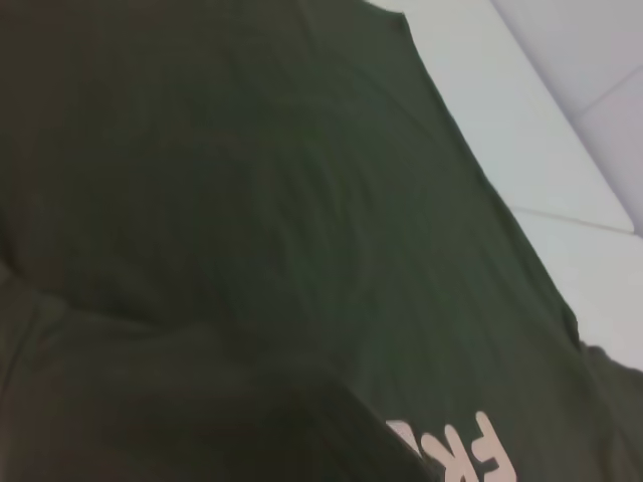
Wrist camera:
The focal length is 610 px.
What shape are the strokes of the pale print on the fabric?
They are thick, chunky strokes with rounded ends.
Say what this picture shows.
A close view of a dark green garment with partly visible pale lettering, spread on a white surface.
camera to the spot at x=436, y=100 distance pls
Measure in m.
0.641
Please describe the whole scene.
A dark green piece of fabric, which looks like a shirt, fills most of the view and lies on a white surface. Part of some pale lettering shows on the fabric near the bottom, and a dark shadowy area covers the lower left. The white surface has thin seams and is visible at the upper right.
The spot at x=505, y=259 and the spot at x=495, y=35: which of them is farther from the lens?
spot at x=495, y=35
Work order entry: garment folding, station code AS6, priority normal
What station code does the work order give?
AS6
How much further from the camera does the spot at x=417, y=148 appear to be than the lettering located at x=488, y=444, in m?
0.175
